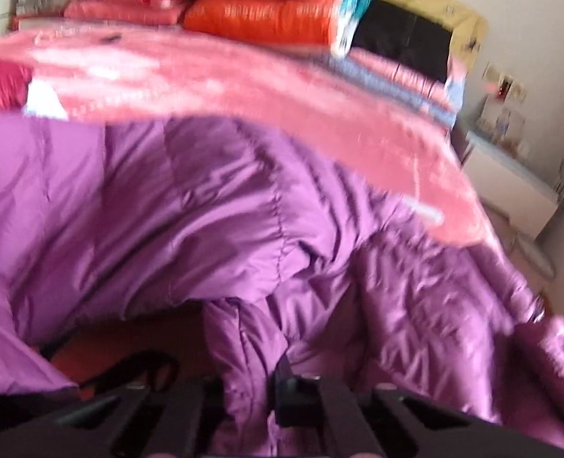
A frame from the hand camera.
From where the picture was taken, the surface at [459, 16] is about 113.1 cm away.
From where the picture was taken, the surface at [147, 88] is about 51.5 cm away.
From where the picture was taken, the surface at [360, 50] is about 103.4 cm away.
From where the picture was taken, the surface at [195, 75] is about 64.5 cm away.
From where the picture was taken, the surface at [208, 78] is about 65.0 cm away.
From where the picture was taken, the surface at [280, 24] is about 95.2 cm away.
